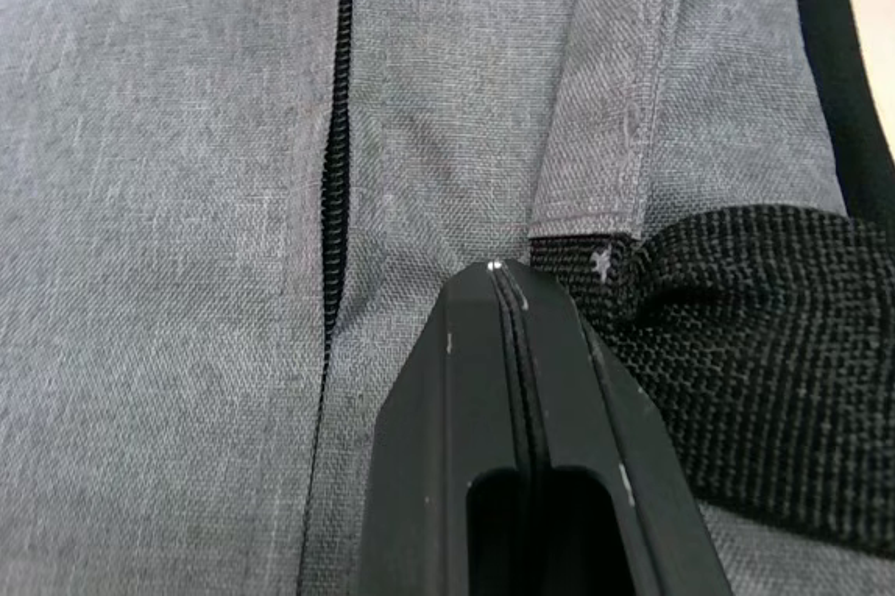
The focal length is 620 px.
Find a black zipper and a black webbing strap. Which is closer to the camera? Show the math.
Black zipper: at (342, 159), depth ~ 10.7 cm
Black webbing strap: at (747, 345), depth ~ 7.8 cm
Comparison: 7.8 < 10.7
Closer: black webbing strap
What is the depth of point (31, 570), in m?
0.087
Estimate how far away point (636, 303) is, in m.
0.086
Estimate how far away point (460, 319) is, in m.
0.076
